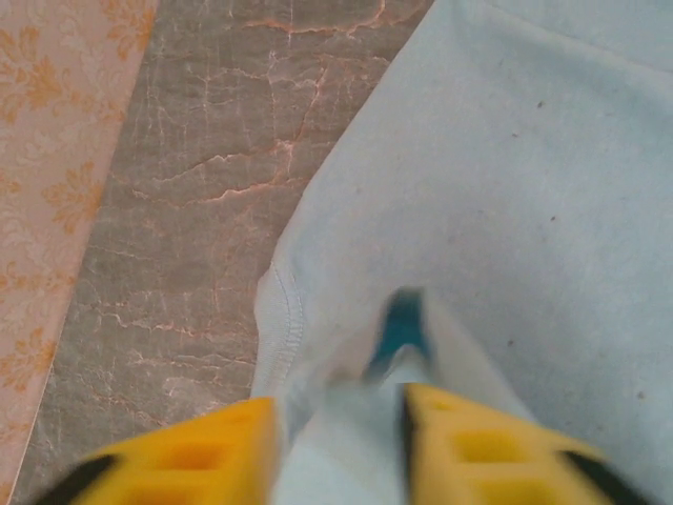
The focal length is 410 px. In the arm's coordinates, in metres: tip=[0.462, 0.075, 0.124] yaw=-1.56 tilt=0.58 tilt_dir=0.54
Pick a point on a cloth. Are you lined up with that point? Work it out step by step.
Cloth: at (498, 178)
Spot straight below the gripper: (407, 339)
Offset right in the picture: about 0.040 m
Offset up in the picture: about 0.072 m
Picture right, in the arm's axes = (cos(yaw), sin(yaw)) = (cos(-1.56), sin(-1.56)) = (0.011, -1.000)
Picture up, in the arm's axes = (-sin(yaw), cos(yaw)) = (1.000, 0.011)
Move = offset right * picture right + offset up * picture up = 0.040 * (0.011, -1.000) + 0.072 * (1.000, 0.011) = (0.072, -0.039) m
Target = tip + move = (0.462, 0.075) + (0.072, -0.039) = (0.534, 0.036) m
Distance to move = sqrt(0.072^2 + (-0.039)^2) = 0.082 m
Lined up (within 0.02 m)? 0.082 >= 0.02, so no
